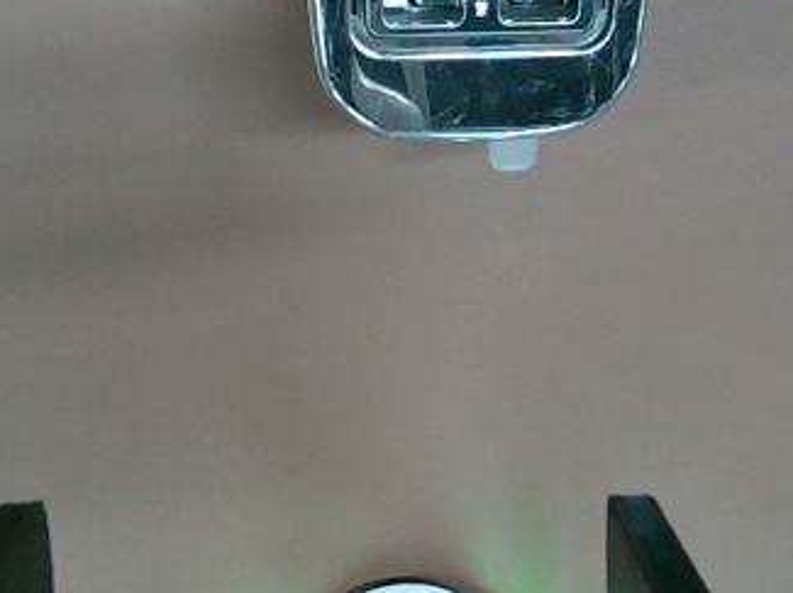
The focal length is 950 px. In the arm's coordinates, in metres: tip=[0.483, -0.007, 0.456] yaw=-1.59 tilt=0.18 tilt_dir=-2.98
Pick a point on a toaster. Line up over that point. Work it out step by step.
Toaster: at (481, 108)
Going straight down, the gripper lands at: (342, 56)
Error right in the picture: about 0.065 m
Error up in the picture: about 0.005 m (as if seen from straight overhead; perspective puts the point's pixel below the landing spot)
Picture right, in the arm's axes = (cos(yaw), sin(yaw)) = (cos(-1.59), sin(-1.59)) = (-0.019, -1.000)
Picture up, in the arm's axes = (-sin(yaw), cos(yaw)) = (1.000, -0.019)
Move = error right * picture right + error up * picture up = 0.065 * (-0.019, -1.000) + 0.005 * (1.000, -0.019) = (0.004, -0.065) m
New position = tip + move = (0.483, -0.007) + (0.004, -0.065) = (0.487, -0.072) m
Length of the move = sqrt(0.004^2 + (-0.065)^2) = 0.065 m
Lined up already (within 0.02 m)? 0.065 >= 0.02, so no
